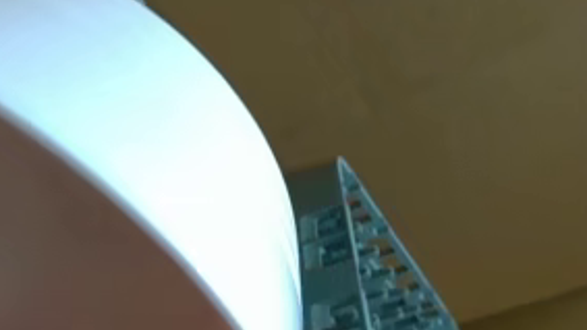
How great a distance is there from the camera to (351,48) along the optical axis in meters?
0.72

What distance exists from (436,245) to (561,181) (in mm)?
216

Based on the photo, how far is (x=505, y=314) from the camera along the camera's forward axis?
1.30 m

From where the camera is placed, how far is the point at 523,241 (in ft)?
3.56

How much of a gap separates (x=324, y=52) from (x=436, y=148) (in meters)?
0.23

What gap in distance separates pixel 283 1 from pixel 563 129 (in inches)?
16.88

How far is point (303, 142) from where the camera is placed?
837mm

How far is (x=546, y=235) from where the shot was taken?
1.07 m

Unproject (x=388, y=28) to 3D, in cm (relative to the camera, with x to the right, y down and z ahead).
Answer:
(10.1, -14.5, 70.4)

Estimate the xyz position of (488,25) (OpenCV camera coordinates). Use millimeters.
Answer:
(210, -150, 715)

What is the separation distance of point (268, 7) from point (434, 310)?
1.784ft

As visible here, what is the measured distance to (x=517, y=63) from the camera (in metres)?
0.77

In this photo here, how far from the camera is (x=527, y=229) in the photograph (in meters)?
1.06

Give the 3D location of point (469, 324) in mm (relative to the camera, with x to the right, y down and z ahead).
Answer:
(337, 303, 1311)

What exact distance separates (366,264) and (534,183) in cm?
28.7

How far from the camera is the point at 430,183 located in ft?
3.06

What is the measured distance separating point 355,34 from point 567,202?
1.623ft

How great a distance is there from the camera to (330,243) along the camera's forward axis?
643 millimetres
